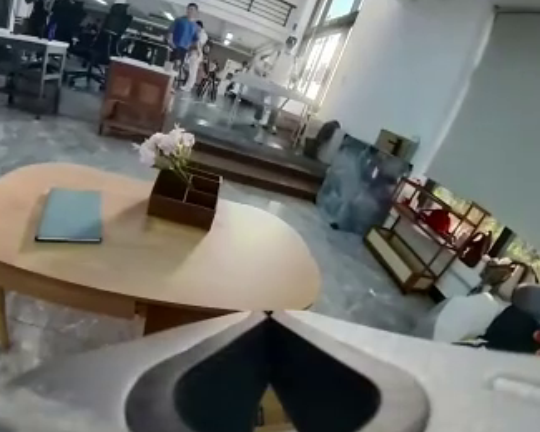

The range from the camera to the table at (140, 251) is 55.4 cm.
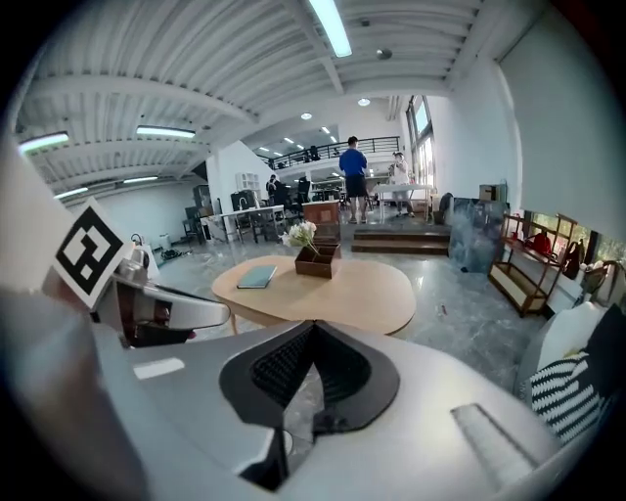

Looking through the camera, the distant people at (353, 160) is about 238.8 cm away.
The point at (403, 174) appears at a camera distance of 277.6 cm.
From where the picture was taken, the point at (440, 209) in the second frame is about 218.0 cm away.
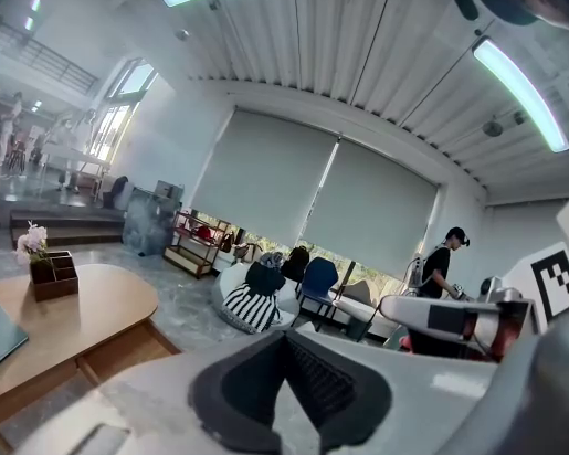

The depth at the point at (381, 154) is 223.2 cm.
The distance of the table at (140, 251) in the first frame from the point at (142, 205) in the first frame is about 20.7 cm.
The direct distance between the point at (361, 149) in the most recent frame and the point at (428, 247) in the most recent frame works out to 172.6 cm.
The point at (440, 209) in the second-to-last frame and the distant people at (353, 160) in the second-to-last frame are 183.8 cm apart.
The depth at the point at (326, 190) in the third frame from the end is 243.8 cm.
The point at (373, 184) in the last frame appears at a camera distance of 221.6 cm.
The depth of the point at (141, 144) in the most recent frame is 236.1 cm.
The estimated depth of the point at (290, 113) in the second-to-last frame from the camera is 232.0 cm.
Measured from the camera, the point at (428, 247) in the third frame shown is 199.9 cm away.
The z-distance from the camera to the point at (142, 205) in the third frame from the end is 70.4 cm.
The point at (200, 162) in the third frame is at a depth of 223.1 cm.
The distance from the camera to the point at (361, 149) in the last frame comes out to 226.0 cm.
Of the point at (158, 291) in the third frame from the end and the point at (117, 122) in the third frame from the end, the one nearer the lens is the point at (158, 291) in the third frame from the end.
